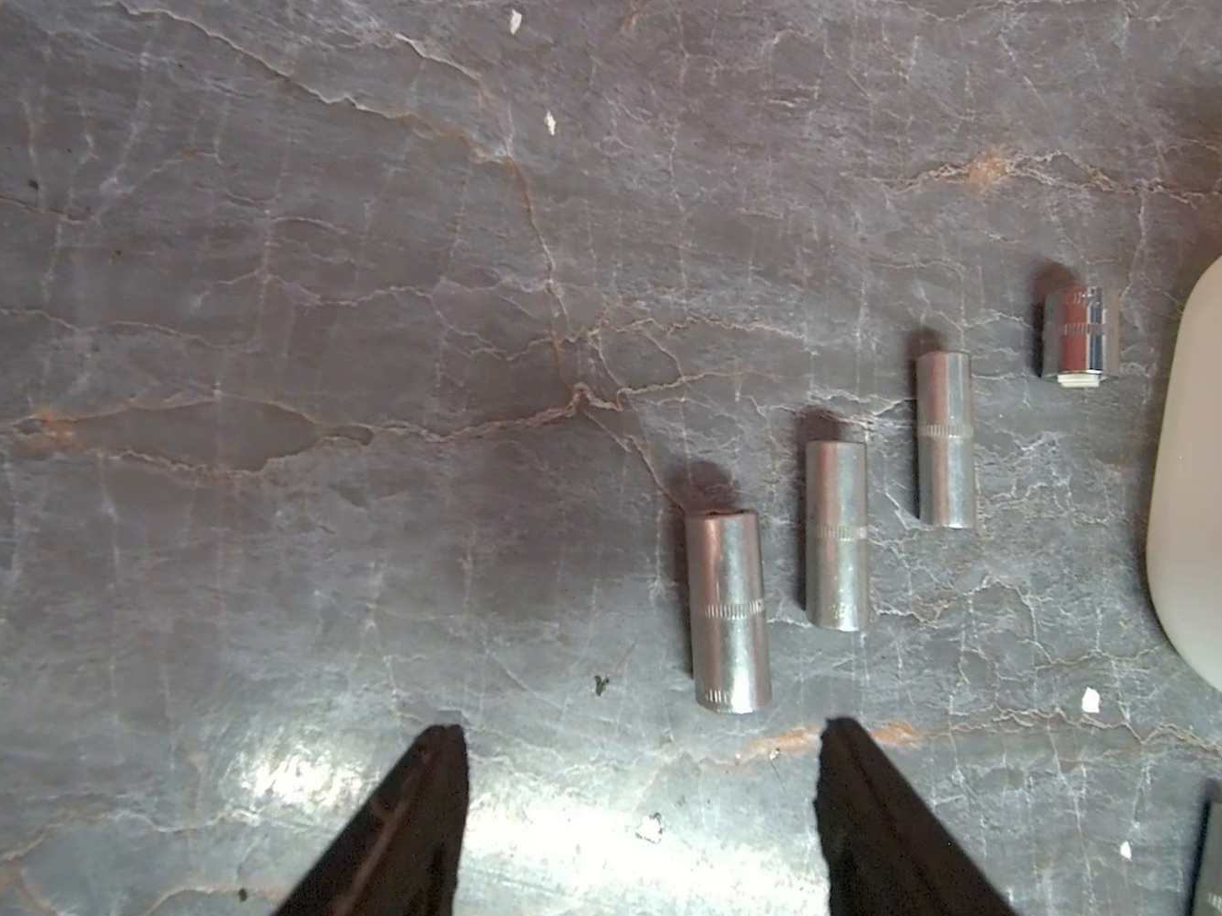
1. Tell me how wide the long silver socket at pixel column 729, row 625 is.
0.02 meters.
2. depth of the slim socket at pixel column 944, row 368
0.18 meters.
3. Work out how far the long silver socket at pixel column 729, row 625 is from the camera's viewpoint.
0.16 meters.
